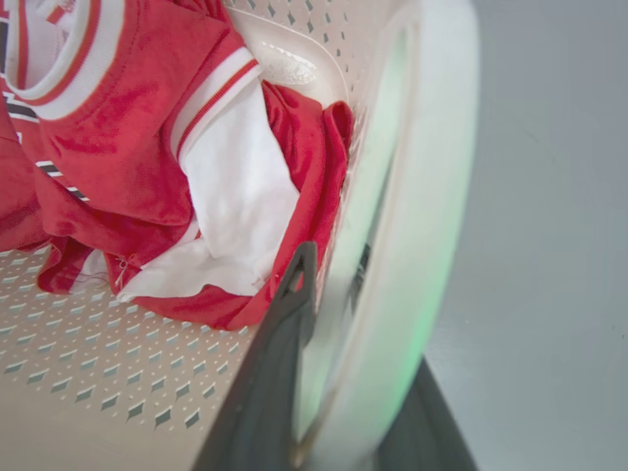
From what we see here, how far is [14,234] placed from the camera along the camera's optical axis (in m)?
0.21

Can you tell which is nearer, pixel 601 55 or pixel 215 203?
pixel 215 203

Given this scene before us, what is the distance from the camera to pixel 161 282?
0.758ft

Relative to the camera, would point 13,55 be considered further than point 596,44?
No

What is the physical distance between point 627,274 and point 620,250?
0.086 feet

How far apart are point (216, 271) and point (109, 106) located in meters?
0.12

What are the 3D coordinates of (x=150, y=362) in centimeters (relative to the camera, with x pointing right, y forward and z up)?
(-10.9, 21.7, -8.4)

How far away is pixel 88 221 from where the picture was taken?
21.0 centimetres

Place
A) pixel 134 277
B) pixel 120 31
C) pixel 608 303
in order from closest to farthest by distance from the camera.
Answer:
pixel 120 31 → pixel 134 277 → pixel 608 303

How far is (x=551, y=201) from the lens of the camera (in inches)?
13.25

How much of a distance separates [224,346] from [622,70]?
497 mm

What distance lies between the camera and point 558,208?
0.34 metres

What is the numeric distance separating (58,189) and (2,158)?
0.04 m

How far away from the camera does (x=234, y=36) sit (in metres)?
0.20

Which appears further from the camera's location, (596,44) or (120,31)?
(596,44)

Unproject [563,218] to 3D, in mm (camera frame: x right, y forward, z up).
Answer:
(271, 336, 19)

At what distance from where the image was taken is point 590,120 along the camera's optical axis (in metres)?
0.34

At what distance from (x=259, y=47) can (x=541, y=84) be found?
306 mm

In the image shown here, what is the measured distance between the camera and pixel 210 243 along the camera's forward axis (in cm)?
23.9

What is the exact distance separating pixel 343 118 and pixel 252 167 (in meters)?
0.07

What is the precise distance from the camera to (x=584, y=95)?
334 mm

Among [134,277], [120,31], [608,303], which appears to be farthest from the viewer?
[608,303]

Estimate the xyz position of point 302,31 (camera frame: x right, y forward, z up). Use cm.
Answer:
(-0.9, 25.0, 16.0)
